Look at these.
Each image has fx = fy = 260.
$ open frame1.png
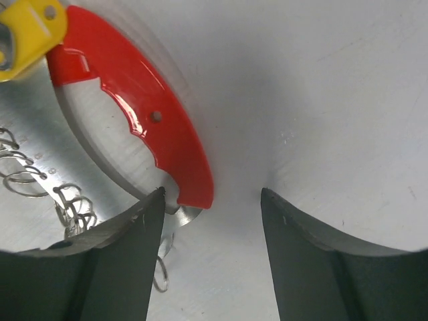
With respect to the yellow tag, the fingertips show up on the right side of the frame.
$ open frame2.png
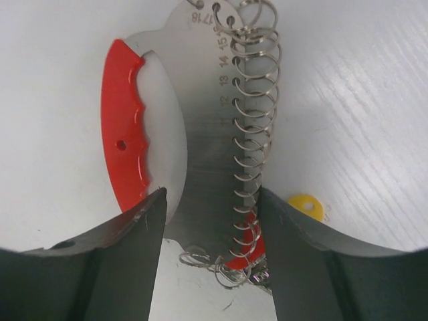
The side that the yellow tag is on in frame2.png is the right.
